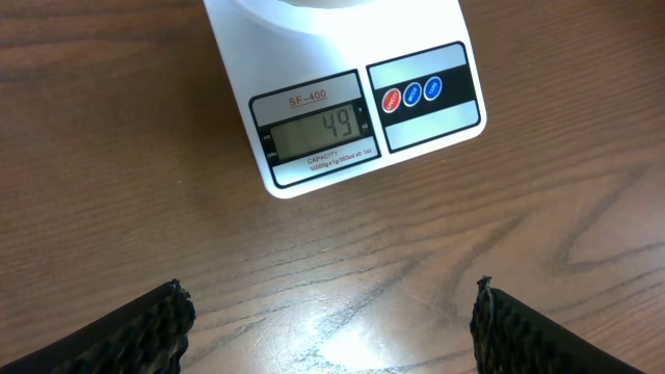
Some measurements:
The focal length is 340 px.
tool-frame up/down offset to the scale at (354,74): up 4.4 cm
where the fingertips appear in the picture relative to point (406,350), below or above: above
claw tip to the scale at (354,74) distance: 14.9 cm
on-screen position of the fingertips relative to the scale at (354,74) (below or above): below
